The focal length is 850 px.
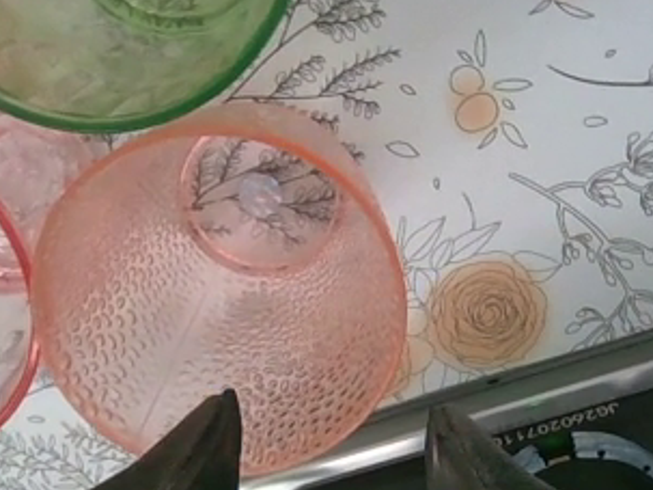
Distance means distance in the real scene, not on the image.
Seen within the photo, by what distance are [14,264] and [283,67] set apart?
10.7 centimetres

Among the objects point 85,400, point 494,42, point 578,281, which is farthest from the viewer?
point 578,281

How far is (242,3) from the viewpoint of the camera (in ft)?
0.796

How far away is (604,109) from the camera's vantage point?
253 mm

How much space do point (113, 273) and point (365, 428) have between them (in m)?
0.129

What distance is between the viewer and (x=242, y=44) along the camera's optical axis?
164mm

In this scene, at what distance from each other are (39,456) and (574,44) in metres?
0.224

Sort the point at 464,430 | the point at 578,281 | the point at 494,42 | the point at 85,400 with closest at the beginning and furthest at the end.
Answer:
the point at 464,430 < the point at 85,400 < the point at 494,42 < the point at 578,281

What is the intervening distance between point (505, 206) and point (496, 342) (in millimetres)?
47

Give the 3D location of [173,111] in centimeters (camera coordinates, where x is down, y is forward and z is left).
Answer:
(-2.5, 16.5, 2.9)

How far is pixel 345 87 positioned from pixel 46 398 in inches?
5.79

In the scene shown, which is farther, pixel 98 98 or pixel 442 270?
pixel 442 270

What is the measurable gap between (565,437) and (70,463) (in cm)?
17.4

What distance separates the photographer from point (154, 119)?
0.166 m

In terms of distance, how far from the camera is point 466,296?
27.4 cm

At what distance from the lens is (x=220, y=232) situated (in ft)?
0.879

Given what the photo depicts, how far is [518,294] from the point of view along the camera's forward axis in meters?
0.273

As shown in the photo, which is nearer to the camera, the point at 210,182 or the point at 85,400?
the point at 85,400

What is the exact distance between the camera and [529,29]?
247 mm

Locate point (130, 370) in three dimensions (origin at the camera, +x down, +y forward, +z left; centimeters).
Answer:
(2.7, 18.3, 4.2)

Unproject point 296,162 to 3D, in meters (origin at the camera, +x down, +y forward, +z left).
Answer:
(-0.025, 0.262, 0.009)

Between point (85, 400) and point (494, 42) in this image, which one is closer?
point (85, 400)

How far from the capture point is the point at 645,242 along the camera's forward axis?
0.873ft
